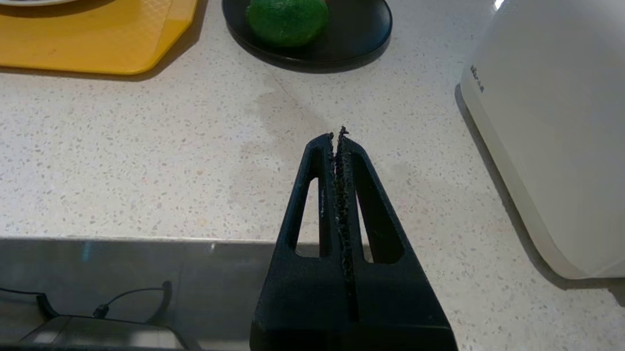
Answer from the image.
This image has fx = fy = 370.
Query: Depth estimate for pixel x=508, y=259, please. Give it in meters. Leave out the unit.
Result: 0.306
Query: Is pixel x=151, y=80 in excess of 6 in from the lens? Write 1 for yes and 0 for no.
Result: 1
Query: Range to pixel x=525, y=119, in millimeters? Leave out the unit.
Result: 299
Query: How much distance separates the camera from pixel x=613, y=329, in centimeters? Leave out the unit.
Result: 28.6
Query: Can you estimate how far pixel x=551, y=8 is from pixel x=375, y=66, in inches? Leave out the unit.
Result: 7.1
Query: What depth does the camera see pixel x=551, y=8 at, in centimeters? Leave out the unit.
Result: 27.0
